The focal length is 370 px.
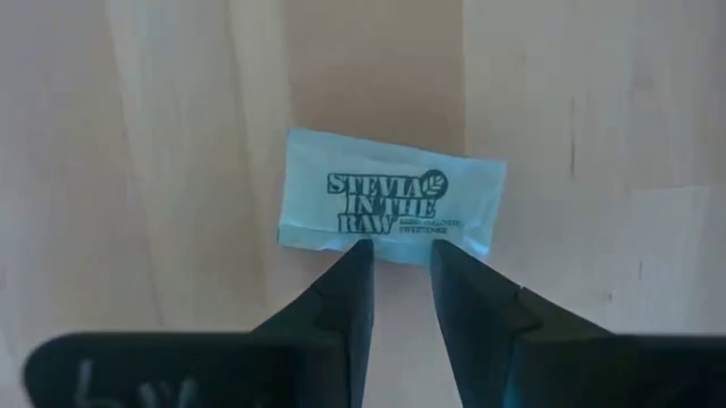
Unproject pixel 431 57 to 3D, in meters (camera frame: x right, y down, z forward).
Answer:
(0.019, -0.039, 0.098)

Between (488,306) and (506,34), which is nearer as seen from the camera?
(488,306)

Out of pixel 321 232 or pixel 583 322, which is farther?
pixel 321 232

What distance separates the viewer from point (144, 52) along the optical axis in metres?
0.10

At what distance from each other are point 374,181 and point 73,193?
8.5 cm

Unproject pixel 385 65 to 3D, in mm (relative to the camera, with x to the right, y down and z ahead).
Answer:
(6, -37, 98)

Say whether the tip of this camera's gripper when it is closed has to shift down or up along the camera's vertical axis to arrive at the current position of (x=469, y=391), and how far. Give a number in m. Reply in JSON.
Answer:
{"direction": "down", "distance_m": 0.022}

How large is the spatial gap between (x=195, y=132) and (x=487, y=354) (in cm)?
9.0

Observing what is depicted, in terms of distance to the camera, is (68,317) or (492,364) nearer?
(492,364)

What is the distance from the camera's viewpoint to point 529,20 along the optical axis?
9.6cm

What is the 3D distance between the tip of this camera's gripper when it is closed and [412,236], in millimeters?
11

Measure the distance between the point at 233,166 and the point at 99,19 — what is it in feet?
0.16

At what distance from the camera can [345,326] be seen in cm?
6.3

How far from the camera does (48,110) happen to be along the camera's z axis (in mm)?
98

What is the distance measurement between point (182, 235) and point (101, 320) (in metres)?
0.04

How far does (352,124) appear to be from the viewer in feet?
0.33

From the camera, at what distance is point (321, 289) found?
0.244ft

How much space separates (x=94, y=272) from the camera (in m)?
0.11

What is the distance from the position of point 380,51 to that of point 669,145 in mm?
86

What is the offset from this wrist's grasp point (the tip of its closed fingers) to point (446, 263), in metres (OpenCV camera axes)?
(0.010, -0.004, -0.019)

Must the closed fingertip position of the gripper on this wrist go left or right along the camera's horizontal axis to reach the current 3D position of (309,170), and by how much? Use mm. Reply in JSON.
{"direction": "left", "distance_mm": 25}

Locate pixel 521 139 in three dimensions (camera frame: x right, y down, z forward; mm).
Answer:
(44, -18, 103)

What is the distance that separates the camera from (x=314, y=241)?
0.342 ft

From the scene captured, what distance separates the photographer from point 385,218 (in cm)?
10.3
